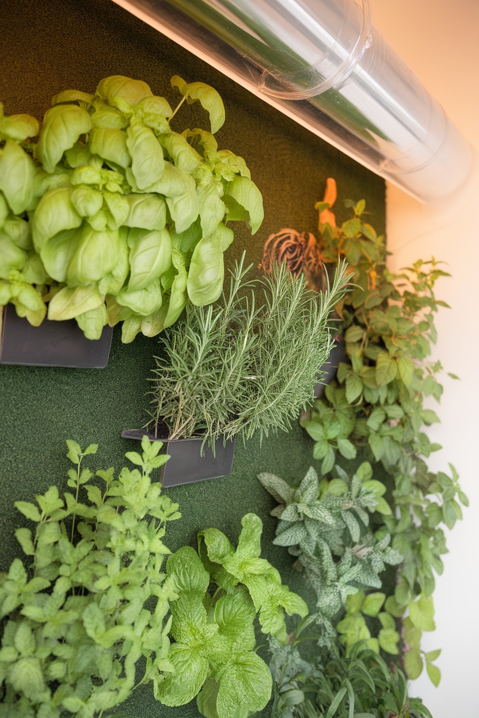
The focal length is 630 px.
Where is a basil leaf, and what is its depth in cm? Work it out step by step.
Pixel: (206, 271)
Edges: (200, 306), (213, 232)
Apparent size = sqrt((213 - 200)^2 + (306 - 232)^2) = 75 px
Actual size: about 6.3 cm
Distance from the camera = focal length * actual size / apparent size = 630 * 6.3 / 75 = 52.9 cm
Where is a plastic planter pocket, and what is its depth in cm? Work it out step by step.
Pixel: (189, 457)
Edges: (121, 435), (231, 468)
Apparent size = sqrt((231 - 121)^2 + (468 - 435)^2) = 115 px
Actual size: about 11.3 cm
Distance from the camera = focal length * actual size / apparent size = 630 * 11.3 / 115 = 61.9 cm
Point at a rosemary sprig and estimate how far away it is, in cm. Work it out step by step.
Pixel: (244, 358)
Edges: (148, 423), (345, 274)
Apparent size = sqrt((345 - 148)^2 + (423 - 274)^2) = 247 px
Actual size: about 24.4 cm
Distance from the camera = focal length * actual size / apparent size = 630 * 24.4 / 247 = 62.2 cm
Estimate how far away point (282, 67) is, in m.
0.64
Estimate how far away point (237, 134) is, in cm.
77.2
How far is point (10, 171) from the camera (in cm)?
44.3
